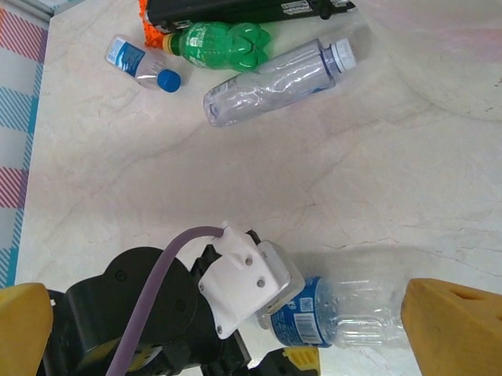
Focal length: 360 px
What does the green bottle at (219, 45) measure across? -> 57 mm
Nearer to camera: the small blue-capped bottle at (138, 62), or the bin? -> the bin
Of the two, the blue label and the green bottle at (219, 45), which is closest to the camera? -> the blue label
